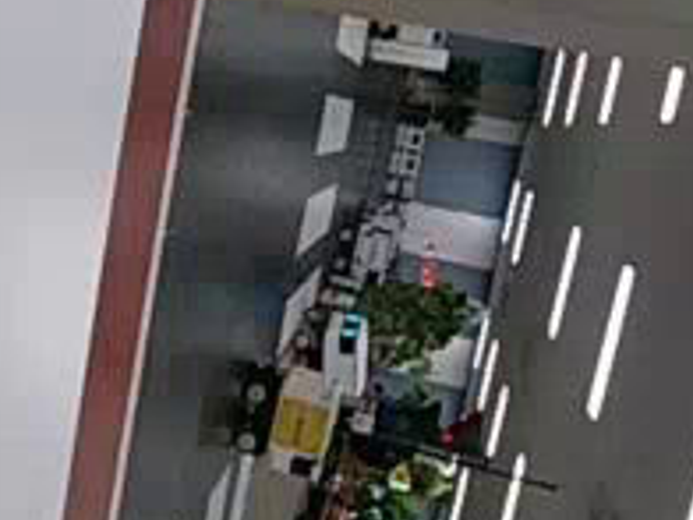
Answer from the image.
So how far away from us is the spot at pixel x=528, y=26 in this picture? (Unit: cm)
about 228.9 centimetres
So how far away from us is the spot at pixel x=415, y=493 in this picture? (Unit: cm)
about 1251.6 centimetres
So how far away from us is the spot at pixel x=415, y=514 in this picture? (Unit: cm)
about 1215.6 centimetres
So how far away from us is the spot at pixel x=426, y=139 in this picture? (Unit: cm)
about 1369.7 centimetres
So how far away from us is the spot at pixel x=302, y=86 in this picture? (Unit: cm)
about 546.3 centimetres
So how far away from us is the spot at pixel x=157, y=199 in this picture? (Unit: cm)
about 305.2 centimetres
